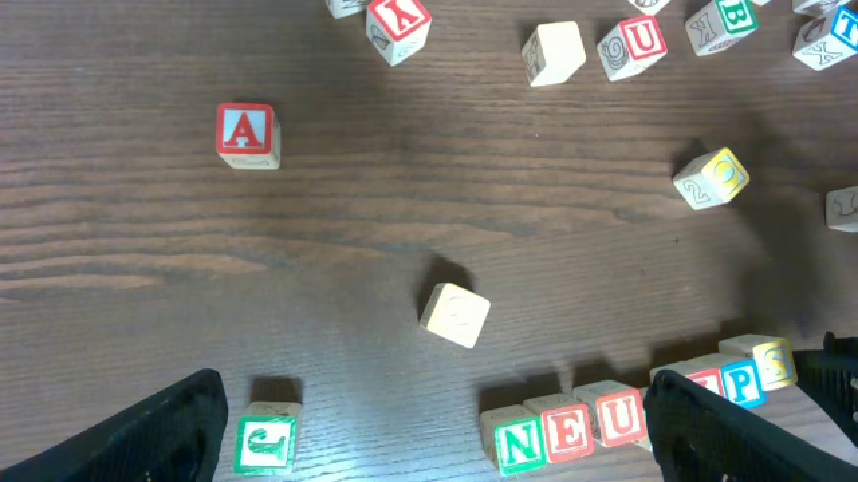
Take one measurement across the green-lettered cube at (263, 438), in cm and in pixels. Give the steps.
True size: about 3.0 cm
Opposite edges: (238, 435), (296, 442)
Size in the image = sqrt((296 - 238)^2 + (442 - 435)^2) = 58 px
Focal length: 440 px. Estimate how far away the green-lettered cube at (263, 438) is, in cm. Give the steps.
Depth = focal length * true size / size in the image = 440 * 3.0 / 58 = 22.8 cm
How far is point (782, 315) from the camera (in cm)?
33.0
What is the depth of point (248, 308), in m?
0.264
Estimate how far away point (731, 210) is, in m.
0.333
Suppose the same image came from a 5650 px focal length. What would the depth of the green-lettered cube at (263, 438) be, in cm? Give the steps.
Depth = focal length * true size / size in the image = 5650 * 3.0 / 58 = 292.2 cm
